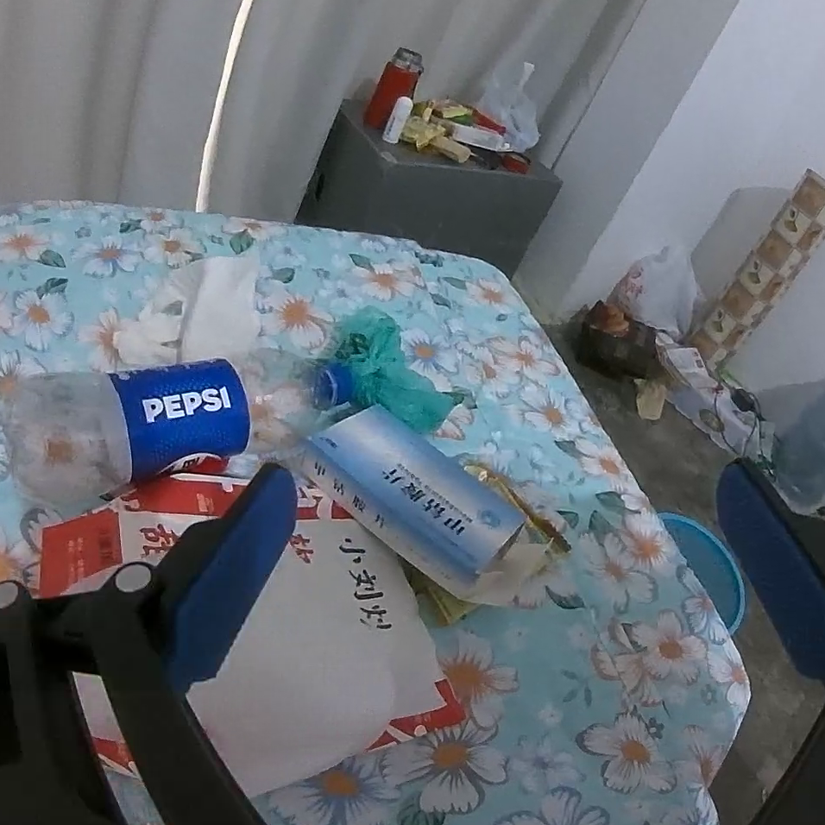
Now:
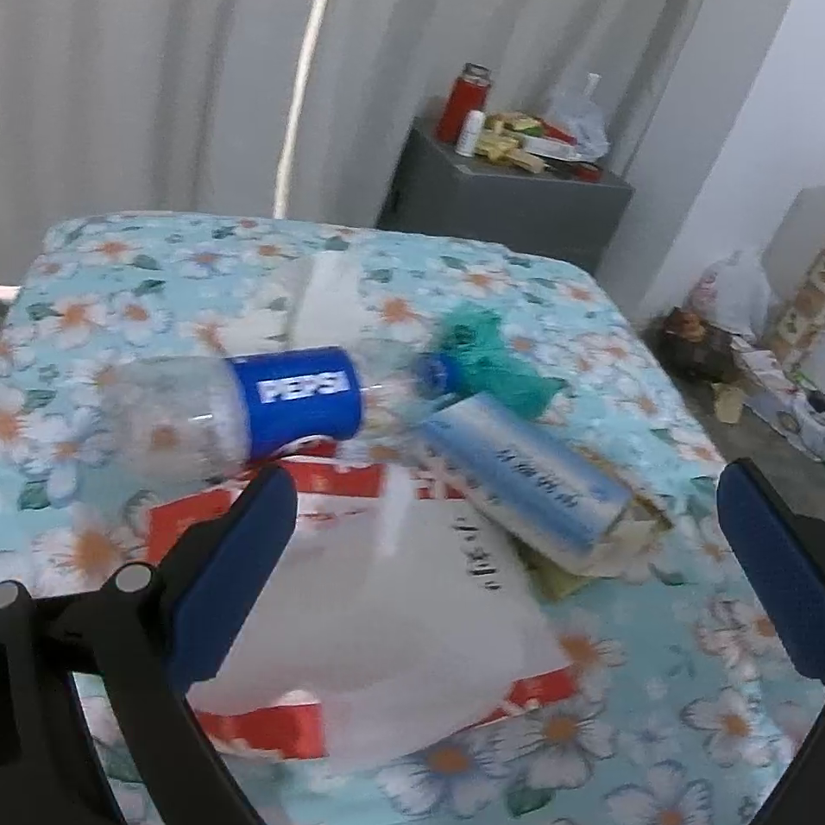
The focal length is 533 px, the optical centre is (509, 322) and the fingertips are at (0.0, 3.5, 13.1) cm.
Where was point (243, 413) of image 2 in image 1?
[125, 433]
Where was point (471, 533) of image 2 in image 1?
[358, 555]
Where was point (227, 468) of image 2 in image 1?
[116, 486]
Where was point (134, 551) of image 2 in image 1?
[30, 568]
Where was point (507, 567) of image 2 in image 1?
[395, 591]
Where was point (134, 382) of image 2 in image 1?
[32, 391]
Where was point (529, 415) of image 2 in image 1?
[423, 430]
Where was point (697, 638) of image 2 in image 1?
[595, 662]
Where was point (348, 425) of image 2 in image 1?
[233, 442]
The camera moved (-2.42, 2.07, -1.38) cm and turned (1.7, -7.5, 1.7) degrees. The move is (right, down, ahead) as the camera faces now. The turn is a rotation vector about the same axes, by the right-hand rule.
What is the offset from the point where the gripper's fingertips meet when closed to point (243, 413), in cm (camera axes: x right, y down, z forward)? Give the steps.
Match in image 1: (125, 433)
Lens distortion: too large to triangulate
Depth by eye ≈ 24.5 cm
Right of the camera ≈ -13.6 cm
Down from the camera ≈ 4.7 cm
From the fingertips = (right, down, depth) - fingertips = (-13.6, 4.7, 24.5) - (0.0, 3.5, 13.1) = (-13.6, 1.2, 11.4) cm
Is that point where the fingertips would close? no
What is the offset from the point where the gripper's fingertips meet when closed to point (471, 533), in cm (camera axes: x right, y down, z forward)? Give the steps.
Match in image 1: (358, 555)
Lens distortion: too large to triangulate
Depth by eye ≈ 29.2 cm
Right of the camera ≈ -2.2 cm
Down from the camera ≈ 12.3 cm
From the fingertips = (right, down, depth) - fingertips = (-2.2, 12.3, 29.2) - (0.0, 3.5, 13.1) = (-2.2, 8.8, 16.1) cm
Is that point where the fingertips would close? no
